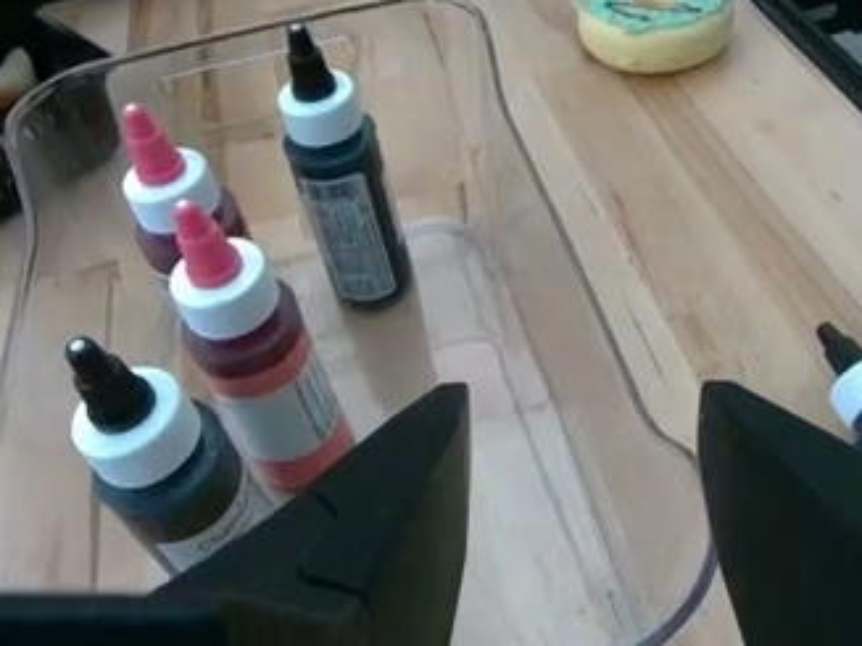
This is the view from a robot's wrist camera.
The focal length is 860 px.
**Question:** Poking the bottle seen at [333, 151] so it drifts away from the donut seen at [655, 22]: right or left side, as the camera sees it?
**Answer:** right

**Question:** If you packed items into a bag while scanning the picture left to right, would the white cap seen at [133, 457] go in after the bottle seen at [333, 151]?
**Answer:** no

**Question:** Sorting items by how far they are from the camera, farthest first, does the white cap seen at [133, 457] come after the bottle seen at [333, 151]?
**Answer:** yes

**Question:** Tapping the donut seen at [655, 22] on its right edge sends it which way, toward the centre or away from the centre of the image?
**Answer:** toward the centre

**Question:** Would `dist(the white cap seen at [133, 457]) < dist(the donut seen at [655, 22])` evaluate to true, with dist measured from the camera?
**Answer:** yes

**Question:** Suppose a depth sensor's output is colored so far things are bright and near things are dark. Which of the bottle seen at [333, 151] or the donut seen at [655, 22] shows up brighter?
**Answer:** the donut

